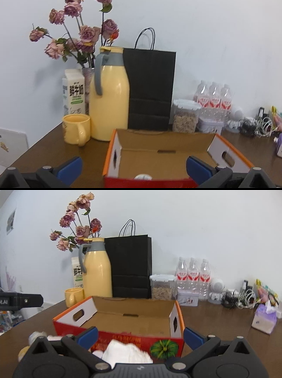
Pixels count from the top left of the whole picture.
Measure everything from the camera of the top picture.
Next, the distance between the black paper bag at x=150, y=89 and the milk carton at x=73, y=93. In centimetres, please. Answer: 29.7
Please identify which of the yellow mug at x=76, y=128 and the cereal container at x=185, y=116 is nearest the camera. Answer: yellow mug
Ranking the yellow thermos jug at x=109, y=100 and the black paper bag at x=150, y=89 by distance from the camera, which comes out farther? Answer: black paper bag
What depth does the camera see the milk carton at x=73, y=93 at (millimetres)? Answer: 586
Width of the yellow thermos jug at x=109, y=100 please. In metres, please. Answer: 0.131
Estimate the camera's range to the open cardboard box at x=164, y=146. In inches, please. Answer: 19.4
